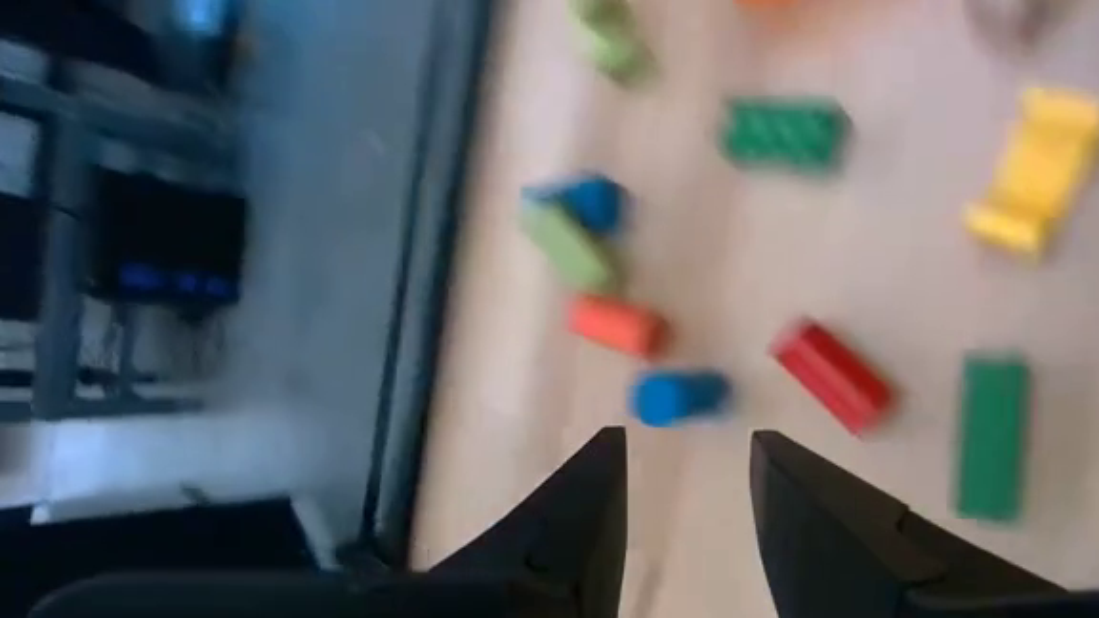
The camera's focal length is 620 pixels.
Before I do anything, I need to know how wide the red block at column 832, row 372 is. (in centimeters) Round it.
3 centimeters

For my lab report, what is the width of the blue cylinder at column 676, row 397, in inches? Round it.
1 inch

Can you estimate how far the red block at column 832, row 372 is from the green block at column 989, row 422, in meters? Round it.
0.07 meters

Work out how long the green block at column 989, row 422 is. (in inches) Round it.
3 inches

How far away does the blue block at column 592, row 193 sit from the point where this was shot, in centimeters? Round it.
39 centimeters

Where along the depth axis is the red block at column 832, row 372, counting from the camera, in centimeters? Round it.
30 centimeters

